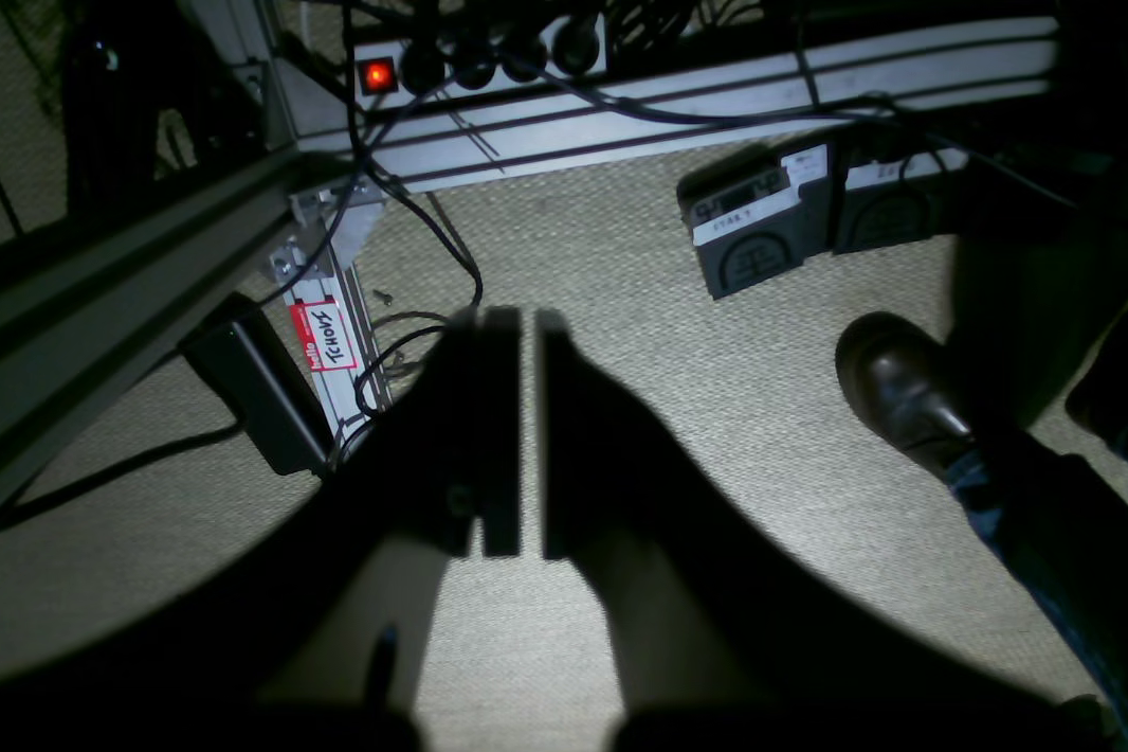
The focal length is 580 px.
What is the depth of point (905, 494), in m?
0.802
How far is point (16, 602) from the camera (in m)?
0.903
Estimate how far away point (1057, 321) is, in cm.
65.0
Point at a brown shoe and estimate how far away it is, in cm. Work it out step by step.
Position in the image: (893, 372)
Edges: (877, 432), (941, 346)
Size in the image = sqrt((941 - 877)^2 + (432 - 346)^2) = 107 px
True size: about 11.6 cm
Distance = focal length * true size / size in the image = 580 * 11.6 / 107 = 62.9 cm
